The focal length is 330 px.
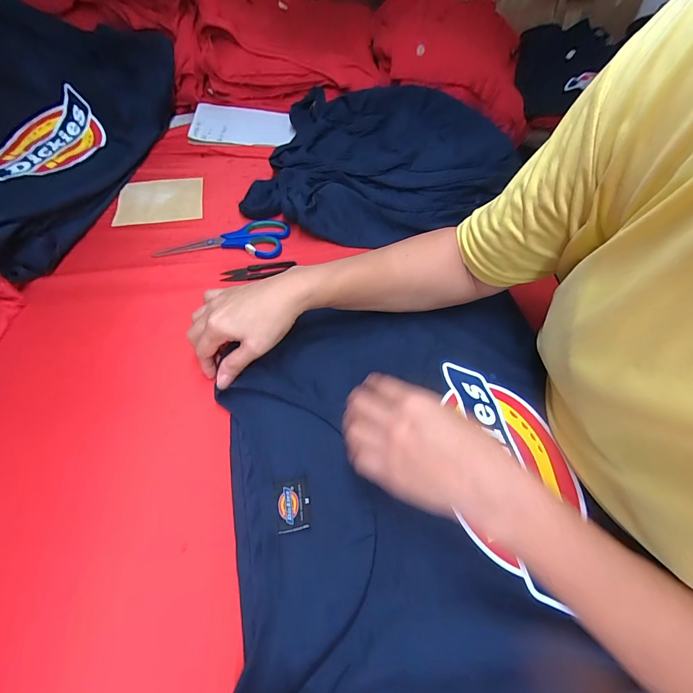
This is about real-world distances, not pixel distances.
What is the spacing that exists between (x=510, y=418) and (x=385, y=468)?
0.178 m

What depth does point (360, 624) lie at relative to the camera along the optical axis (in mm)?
255

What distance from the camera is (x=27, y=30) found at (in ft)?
1.706

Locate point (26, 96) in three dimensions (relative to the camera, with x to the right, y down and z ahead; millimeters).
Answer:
(-549, -430, 575)

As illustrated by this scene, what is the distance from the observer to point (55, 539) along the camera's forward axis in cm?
32.6

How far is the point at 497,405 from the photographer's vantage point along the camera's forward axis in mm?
357

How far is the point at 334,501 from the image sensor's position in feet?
0.989

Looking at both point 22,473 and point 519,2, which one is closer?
point 22,473

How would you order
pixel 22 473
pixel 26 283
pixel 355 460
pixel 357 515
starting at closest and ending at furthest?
1. pixel 355 460
2. pixel 357 515
3. pixel 22 473
4. pixel 26 283

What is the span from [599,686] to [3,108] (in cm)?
106.8

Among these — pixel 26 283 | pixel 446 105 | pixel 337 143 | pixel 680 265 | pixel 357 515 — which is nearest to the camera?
pixel 680 265

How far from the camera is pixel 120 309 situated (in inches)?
16.26

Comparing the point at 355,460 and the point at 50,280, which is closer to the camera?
the point at 355,460

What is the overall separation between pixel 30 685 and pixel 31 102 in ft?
2.677

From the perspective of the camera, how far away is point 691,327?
17.7cm

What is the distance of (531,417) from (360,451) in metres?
0.205

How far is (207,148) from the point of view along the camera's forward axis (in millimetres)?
596

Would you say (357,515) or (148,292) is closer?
(357,515)

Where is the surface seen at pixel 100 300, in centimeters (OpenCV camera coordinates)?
(-30.7, -5.8, 41.8)

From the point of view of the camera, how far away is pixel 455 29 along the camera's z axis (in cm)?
79.8

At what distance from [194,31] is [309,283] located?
0.637 metres

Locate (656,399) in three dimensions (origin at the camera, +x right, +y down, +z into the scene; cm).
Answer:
(17.8, 3.0, 19.2)

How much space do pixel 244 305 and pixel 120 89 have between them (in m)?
0.582
